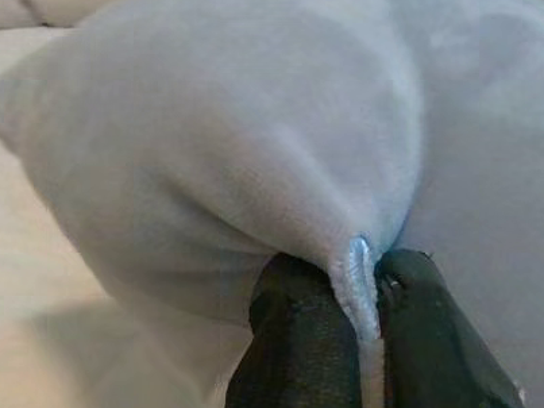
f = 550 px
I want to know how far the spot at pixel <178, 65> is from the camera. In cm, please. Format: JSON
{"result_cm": 12.5}
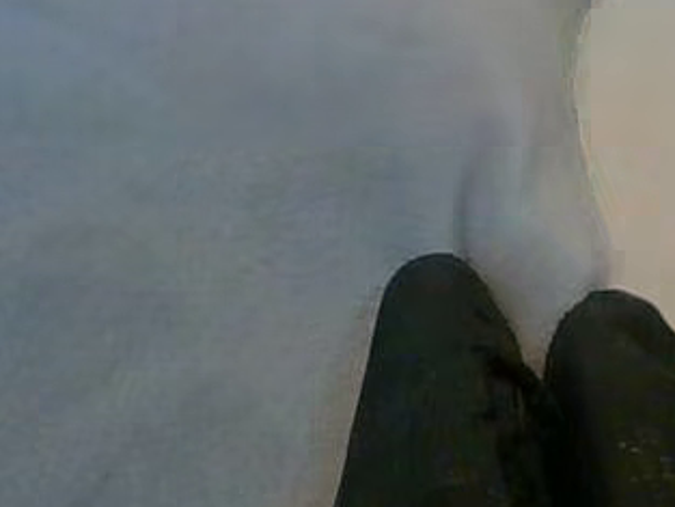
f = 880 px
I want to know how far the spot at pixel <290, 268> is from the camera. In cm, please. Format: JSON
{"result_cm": 10.8}
